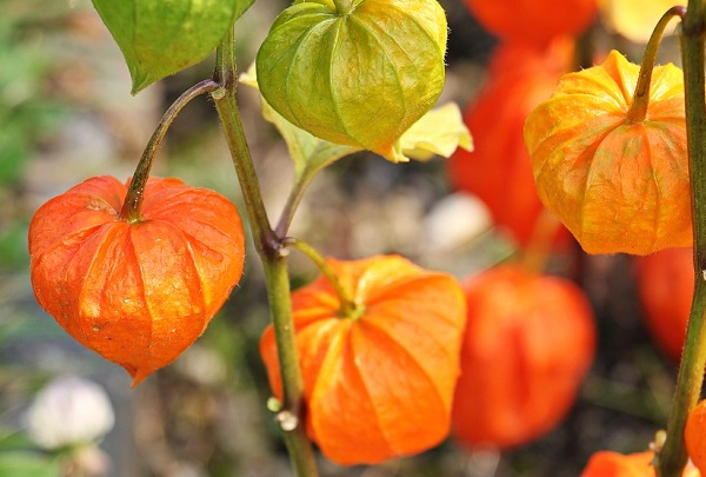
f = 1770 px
From the lens, the orange physalis husk at (x=135, y=267) is about 373 millimeters away.
The green leaf at (x=437, y=134) lies at roughly 433 millimeters from the camera.
The camera sees the spot at (x=138, y=0) at a depth of 334 millimeters.
